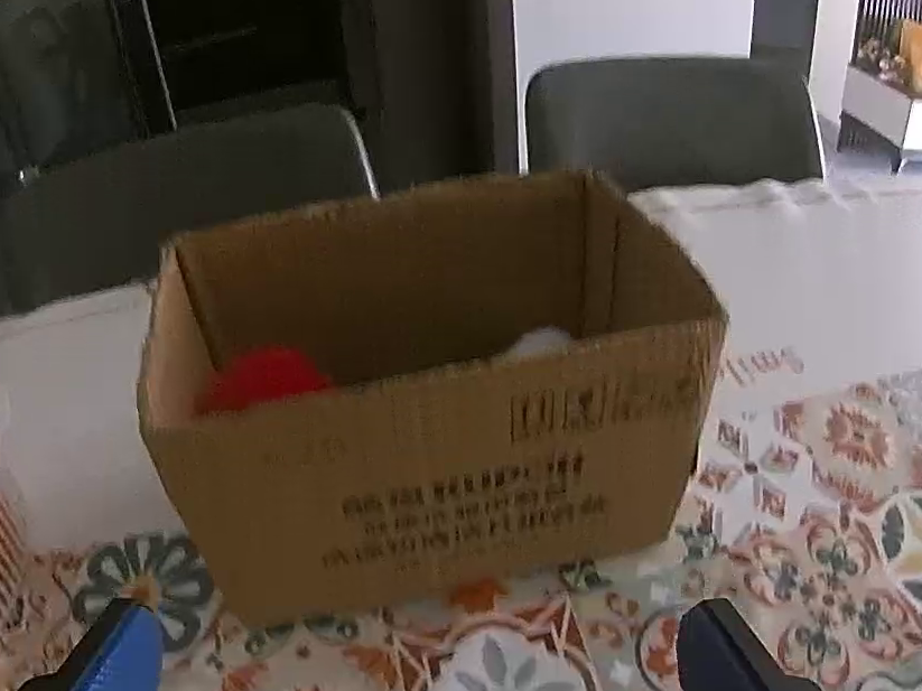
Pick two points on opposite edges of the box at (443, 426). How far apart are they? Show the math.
Real size ≈ 20.0 cm
Edge pixels: (398, 194), (473, 579)
Size in pixels = sqrt((473 - 398)^2 + (579 - 194)^2) = 392 px
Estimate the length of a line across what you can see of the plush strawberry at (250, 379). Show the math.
Real size ≈ 5.6 cm
Edge pixels: (202, 391), (313, 364)
Size in pixels = sqrt((313 - 202)^2 + (391 - 364)^2) = 114 px
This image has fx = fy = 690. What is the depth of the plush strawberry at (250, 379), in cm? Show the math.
Distance from the camera = focal length * real size / size in pixels = 690 * 5.6 / 114 = 33.9 cm
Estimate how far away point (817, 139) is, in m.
0.674
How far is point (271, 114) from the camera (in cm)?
57.8
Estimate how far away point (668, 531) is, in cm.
34.6
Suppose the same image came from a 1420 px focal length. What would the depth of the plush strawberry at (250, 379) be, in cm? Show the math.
Distance from the camera = focal length * real size / size in pixels = 1420 * 5.6 / 114 = 69.8 cm
